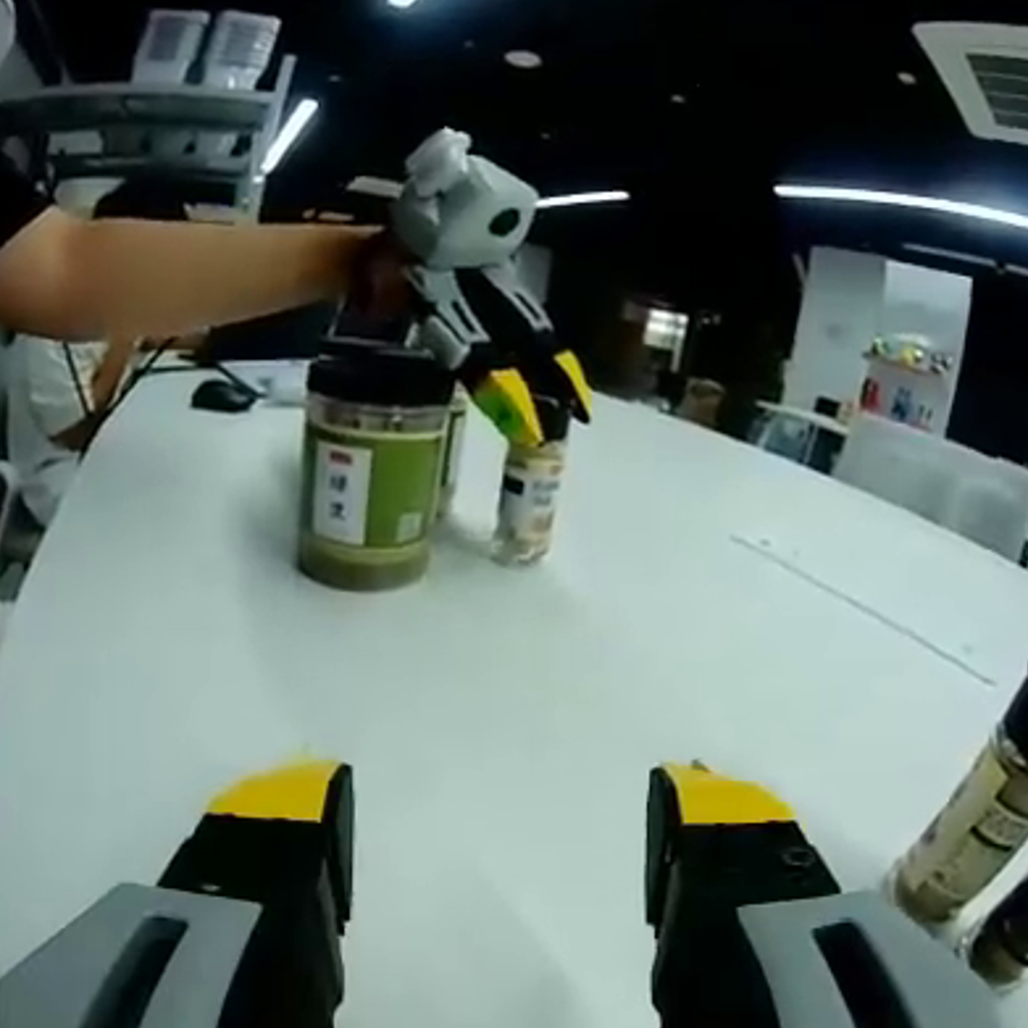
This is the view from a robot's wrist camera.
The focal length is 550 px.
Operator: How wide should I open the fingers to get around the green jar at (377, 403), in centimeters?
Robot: 7.5 cm
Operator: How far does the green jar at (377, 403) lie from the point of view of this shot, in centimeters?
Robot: 27.4 cm
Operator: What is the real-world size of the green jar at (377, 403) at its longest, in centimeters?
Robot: 13.3 cm
